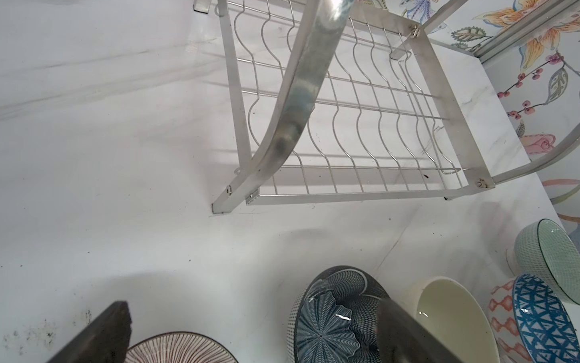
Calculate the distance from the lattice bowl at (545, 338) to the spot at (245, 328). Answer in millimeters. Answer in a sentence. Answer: The estimated distance from the spot at (245, 328) to the lattice bowl at (545, 338) is 416 mm.
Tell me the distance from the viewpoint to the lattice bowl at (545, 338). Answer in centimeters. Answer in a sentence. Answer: The camera sees the lattice bowl at (545, 338) at a depth of 42.0 cm.
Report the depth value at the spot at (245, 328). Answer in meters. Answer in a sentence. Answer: From the lens, the spot at (245, 328) is about 0.254 m away.
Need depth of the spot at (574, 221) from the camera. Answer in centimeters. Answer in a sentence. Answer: From the lens, the spot at (574, 221) is about 68.2 cm away.
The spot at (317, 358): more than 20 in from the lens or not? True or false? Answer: False
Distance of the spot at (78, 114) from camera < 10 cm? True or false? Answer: False
